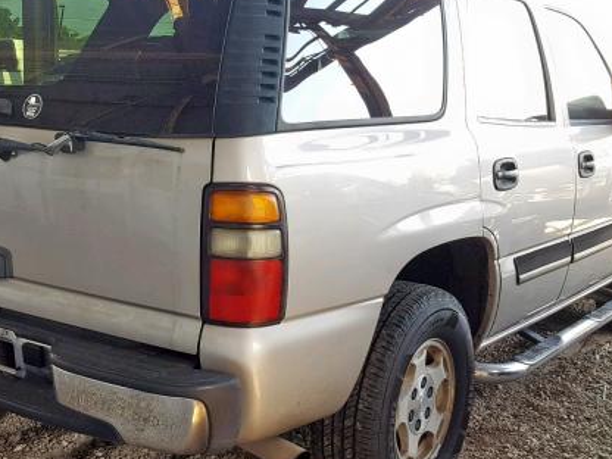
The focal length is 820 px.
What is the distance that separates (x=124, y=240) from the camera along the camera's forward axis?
211 centimetres

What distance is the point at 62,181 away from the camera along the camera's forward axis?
2171 millimetres

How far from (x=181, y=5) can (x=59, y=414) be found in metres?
1.14

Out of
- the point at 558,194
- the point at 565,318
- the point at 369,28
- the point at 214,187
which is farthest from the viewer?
the point at 565,318

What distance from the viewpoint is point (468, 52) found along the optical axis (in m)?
2.94

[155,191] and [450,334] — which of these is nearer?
[155,191]

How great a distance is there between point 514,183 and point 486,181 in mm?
218

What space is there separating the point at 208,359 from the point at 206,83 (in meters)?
0.69

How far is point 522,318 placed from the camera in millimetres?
3522

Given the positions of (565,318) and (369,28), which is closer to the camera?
(369,28)

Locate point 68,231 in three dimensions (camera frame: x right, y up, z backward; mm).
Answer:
(-645, -6, -2190)

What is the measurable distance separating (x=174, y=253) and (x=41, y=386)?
59 centimetres

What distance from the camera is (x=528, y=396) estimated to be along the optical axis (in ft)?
13.1

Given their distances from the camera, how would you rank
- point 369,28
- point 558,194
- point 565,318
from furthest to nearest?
1. point 565,318
2. point 558,194
3. point 369,28

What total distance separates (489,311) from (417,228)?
2.45ft

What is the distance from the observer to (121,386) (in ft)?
6.56

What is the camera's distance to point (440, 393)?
2880 millimetres

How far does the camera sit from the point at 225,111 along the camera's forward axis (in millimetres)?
2011

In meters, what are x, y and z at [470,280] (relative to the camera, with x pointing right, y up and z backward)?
(0.61, -0.19, -3.11)

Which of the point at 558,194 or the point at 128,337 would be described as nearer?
the point at 128,337

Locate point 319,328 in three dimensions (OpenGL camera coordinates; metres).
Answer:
(0.04, -0.27, -2.20)

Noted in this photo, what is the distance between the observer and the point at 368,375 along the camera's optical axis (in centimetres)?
247

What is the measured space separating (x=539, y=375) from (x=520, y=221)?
1.44 meters
